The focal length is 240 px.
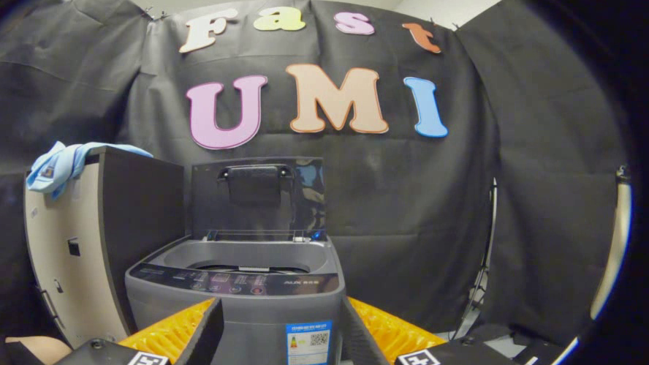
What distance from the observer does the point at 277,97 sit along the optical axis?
0.727 metres

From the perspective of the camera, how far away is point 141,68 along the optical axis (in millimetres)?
659

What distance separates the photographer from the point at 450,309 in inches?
32.12

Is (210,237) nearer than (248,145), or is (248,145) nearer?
(210,237)

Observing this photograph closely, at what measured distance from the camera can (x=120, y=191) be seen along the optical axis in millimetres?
291

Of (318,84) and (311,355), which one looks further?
(318,84)

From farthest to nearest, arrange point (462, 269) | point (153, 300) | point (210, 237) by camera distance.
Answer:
point (462, 269) → point (210, 237) → point (153, 300)

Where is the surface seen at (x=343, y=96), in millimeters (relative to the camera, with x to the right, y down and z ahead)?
(70, -328, 748)

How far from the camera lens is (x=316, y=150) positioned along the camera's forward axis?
2.417 feet

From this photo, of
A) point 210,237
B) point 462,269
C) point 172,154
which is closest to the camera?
point 210,237

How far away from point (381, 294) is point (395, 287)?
59mm

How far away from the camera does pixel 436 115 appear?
32.43 inches

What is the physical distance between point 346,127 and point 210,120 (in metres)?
0.454

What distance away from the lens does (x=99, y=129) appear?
0.524 metres

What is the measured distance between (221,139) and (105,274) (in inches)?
23.12

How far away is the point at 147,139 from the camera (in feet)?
2.238

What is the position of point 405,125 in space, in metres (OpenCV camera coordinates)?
(0.288, -0.233, 0.793)

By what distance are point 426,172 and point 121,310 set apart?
3.060 ft

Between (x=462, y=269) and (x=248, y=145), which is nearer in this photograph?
(x=248, y=145)

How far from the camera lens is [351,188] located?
747 millimetres

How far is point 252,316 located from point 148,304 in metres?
0.171

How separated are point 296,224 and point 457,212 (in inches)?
24.64

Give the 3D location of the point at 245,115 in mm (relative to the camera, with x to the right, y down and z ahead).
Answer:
(-246, -253, 719)
